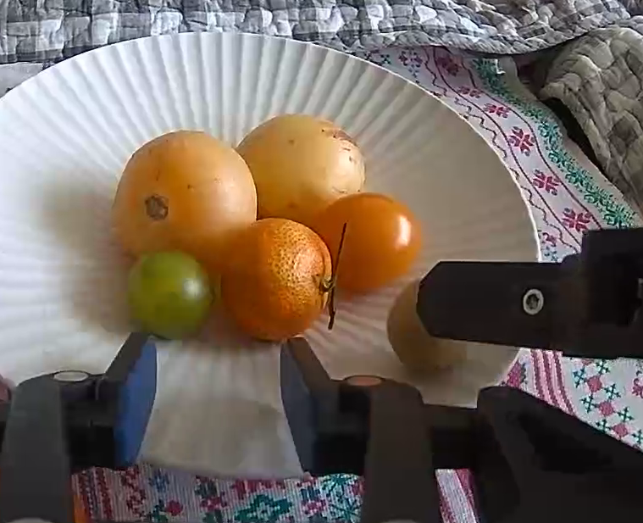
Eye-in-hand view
Relative to the camera, the surface at (573,481) sits at a depth of 0.072m.
From the lens, the surface at (141,63) is about 0.263m away.
By my estimate, the surface at (130,438) is 0.105m from the camera.
